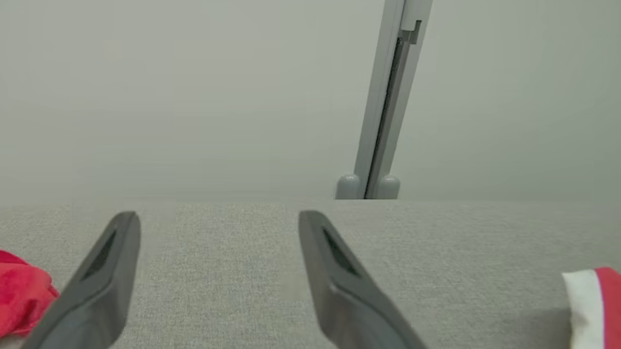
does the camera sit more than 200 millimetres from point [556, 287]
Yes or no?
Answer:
Yes.
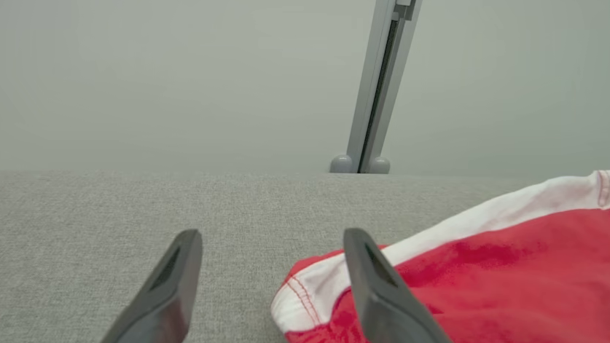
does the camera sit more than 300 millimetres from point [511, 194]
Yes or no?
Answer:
No.
